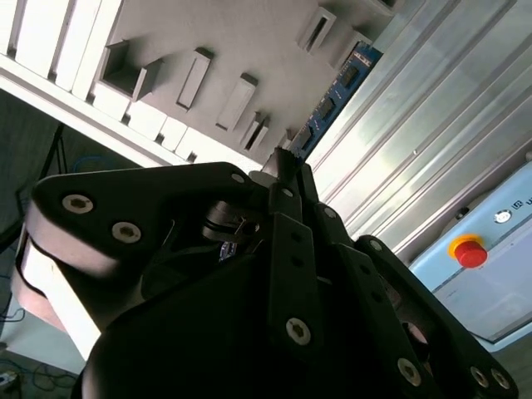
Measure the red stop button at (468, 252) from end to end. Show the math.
Physical span ≈ 3.1 cm
Endpoints: (460, 244), (481, 265)
Span in pixels = √((481 − 460)² + (265 − 244)²) = 30 px
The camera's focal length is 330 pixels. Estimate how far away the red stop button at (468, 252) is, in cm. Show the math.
Depth = focal length × physical span / span in pixels = 330 × 3.1 / 30 = 34.1 cm
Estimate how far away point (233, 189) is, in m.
0.111
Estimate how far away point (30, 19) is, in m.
0.302
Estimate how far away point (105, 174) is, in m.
0.087
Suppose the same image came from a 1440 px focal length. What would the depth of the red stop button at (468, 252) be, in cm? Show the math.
Depth = focal length × physical span / span in pixels = 1440 × 3.1 / 30 = 148.8 cm
